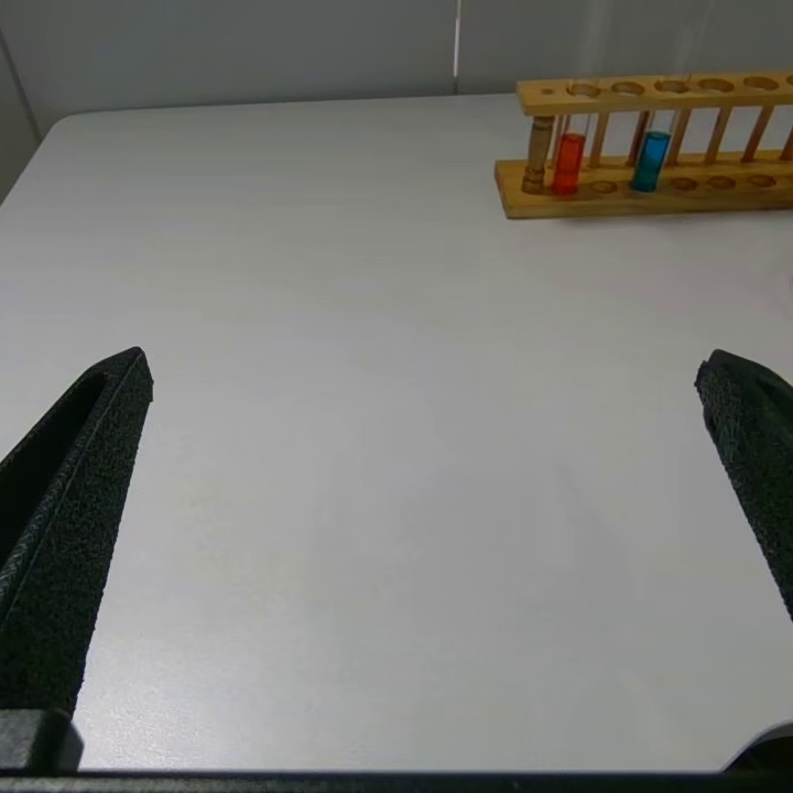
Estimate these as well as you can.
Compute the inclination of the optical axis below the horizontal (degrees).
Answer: 47 degrees
